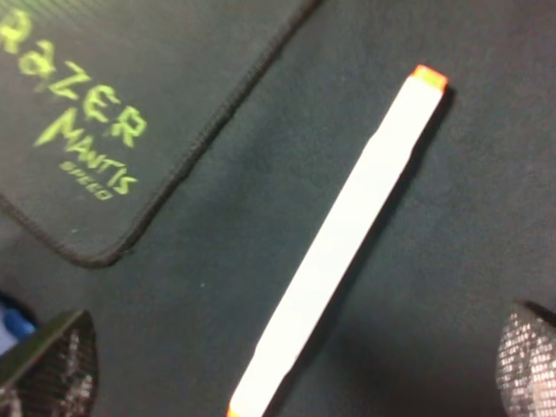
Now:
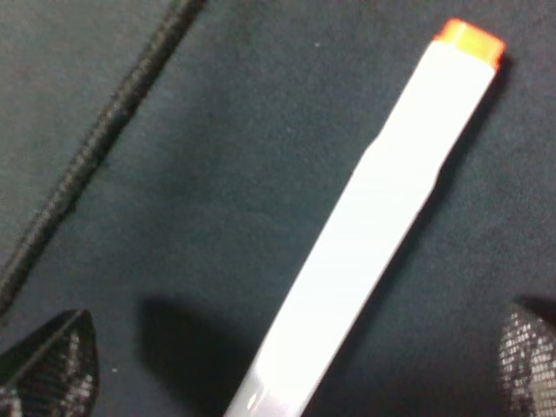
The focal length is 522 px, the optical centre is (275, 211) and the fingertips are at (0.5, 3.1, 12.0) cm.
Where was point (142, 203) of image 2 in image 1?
[231, 172]
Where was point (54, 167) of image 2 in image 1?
[181, 147]
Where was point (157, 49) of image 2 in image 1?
[251, 78]
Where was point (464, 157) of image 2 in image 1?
[426, 146]
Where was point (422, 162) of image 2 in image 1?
[398, 153]
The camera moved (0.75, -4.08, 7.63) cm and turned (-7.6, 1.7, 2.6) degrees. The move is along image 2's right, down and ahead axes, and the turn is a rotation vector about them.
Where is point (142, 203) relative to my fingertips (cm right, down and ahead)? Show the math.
Match in image 1: (231, 172)
Lens distortion: small
Without the rotation = (231, 172) rotated by (7.6, -1.7, -2.6) degrees = (211, 104)
Disparity in y = 104 - 203 = -99 px
Pixels from centre = 104 - 211 = -107 px
Depth = (focal length * move down - pixels from centre * move ahead) / disparity = (522 * (-4.08) - (-107) * 7.63) / (-99) = (-2129.76 - (-816.41)) / (-99) = -1313.35 / (-99) = 13.3 cm
Right of the camera = (x - centre x) * depth / focal length = (142 - 275) * 13.3 / 522 = -3.4 cm
Down from the camera = (y - centre y) * depth / focal length = (203 - 211) * 13.3 / 522 = -0.2 cm
From the fingertips = (right, down, depth) - fingertips = (-3.4, -0.2, 13.3) - (0.5, 3.1, 12.0) = (-3.9, -3.3, 1.3) cm
Between the fingers? no
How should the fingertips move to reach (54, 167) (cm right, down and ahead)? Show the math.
Match in image 1: (181, 147)
Lens distortion: small
Without the rotation = (181, 147) rotated by (7.6, -1.7, -2.6) degrees = (158, 79)
Disparity in x = 158 - 54 = 104 px
Pixels from centre = 158 - 275 = -117 px
Depth = (focal length * move right - pixels from centre * move ahead) / disparity = (522 * 0.75 - (-117) * 7.63) / 104 = (391.5 - (-892.71)) / 104 = 1284.21 / 104 = 12.3 cm
Right of the camera = (x - centre x) * depth / focal length = (54 - 275) * 12.3 / 522 = -5.2 cm
Down from the camera = (y - centre y) * depth / focal length = (167 - 211) * 12.3 / 522 = -1.0 cm
From the fingertips = (right, down, depth) - fingertips = (-5.2, -1.0, 12.3) - (0.5, 3.1, 12.0) = (-5.7, -4.1, 0.3) cm
Between the fingers? no
